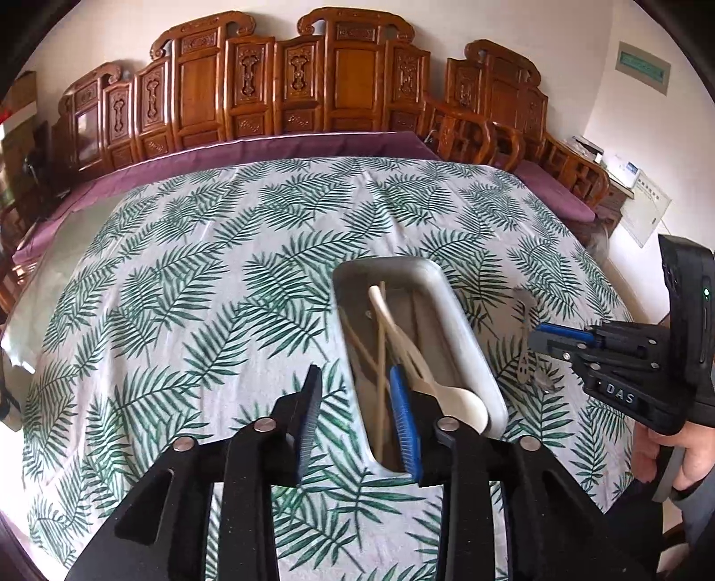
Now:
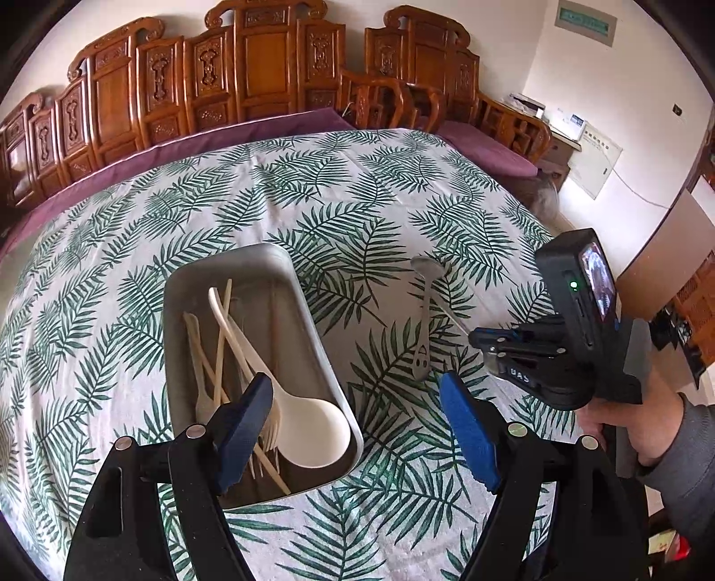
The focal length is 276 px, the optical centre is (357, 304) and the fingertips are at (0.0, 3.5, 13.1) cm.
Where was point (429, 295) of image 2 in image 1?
[527, 320]
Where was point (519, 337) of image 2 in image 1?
[597, 345]
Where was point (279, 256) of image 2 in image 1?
[427, 269]
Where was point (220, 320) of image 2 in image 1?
[384, 315]
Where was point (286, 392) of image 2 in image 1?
[436, 382]
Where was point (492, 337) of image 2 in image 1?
[573, 343]
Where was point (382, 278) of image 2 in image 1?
[493, 301]
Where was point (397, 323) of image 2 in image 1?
[506, 338]
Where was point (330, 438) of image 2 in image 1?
[470, 420]
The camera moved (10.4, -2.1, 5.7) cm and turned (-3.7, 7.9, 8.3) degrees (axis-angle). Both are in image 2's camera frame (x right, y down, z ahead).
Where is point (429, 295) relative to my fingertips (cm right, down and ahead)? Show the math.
Match in image 1: (527, 320)
Lens distortion: too large to triangulate
Depth ~ 29.8 cm
Right of the camera ~ 8.1 cm
Down from the camera ~ -0.9 cm
Offset = (right, down, depth) - fingertips = (8.1, -0.9, 29.8) - (0.0, 3.5, 13.1) = (8.1, -4.4, 16.7) cm
Is that point where the fingertips would close? no
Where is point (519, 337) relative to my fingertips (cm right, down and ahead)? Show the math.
Match in image 1: (597, 345)
Lens distortion: too large to triangulate
Depth ~ 21.8 cm
Right of the camera ~ 14.8 cm
Down from the camera ~ 3.0 cm
Offset = (right, down, depth) - fingertips = (14.8, 3.0, 21.8) - (0.0, 3.5, 13.1) = (14.8, -0.5, 8.7) cm
Is that point where the fingertips would close? no
